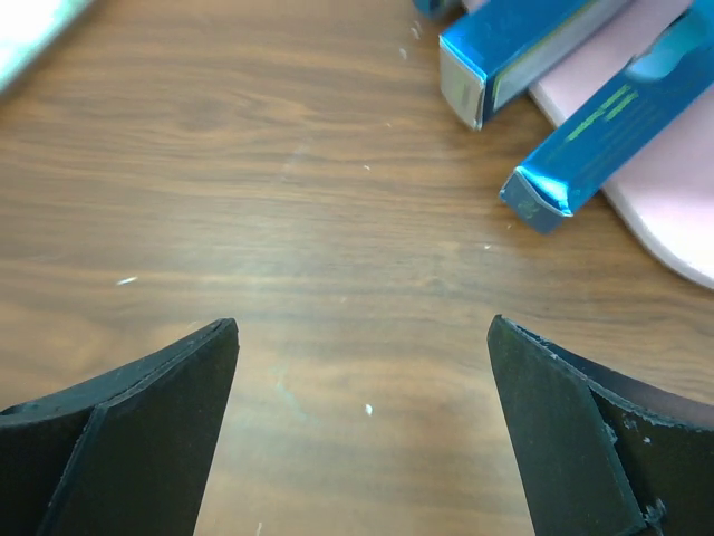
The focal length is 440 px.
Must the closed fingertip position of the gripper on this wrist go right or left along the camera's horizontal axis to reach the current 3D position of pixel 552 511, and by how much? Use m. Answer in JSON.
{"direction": "right", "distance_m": 0.044}

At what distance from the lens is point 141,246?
1.136 ft

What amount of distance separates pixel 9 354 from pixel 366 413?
0.291 m

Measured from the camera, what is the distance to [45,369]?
1.117 ft

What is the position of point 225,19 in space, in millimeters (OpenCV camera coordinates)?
(-120, -218, 371)

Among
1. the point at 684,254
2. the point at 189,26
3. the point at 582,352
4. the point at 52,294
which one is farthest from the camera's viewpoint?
the point at 189,26

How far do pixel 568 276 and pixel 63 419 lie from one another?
0.297m

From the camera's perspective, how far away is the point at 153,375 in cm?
9.4

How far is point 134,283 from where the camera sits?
0.342 m

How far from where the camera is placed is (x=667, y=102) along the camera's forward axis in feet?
0.761

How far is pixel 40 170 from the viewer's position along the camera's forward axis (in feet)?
1.219

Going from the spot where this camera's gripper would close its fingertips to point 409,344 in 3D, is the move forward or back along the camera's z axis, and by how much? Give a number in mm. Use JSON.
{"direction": "forward", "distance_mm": 156}

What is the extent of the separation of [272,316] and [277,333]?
13 millimetres

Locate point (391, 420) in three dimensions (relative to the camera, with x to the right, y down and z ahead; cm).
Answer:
(1.7, 9.9, 29.9)

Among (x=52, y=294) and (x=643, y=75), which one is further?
(x=52, y=294)

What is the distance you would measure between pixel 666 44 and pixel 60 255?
44.5 cm

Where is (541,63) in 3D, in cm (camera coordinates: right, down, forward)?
(11.0, -13.2, 27.1)

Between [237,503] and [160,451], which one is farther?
[237,503]

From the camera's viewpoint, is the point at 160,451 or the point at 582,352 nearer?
the point at 160,451

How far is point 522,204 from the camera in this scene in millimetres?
260

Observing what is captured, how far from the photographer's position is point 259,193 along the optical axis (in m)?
0.340

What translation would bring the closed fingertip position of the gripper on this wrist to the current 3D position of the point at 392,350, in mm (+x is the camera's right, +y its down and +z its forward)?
(20, 34, 157)

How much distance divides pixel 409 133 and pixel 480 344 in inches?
6.43

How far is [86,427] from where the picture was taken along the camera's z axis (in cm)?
7.0

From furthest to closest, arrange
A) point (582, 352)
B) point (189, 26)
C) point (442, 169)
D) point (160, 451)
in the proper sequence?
point (189, 26) → point (442, 169) → point (582, 352) → point (160, 451)

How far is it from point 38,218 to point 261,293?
210 mm

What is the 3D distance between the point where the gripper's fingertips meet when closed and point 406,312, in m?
0.163
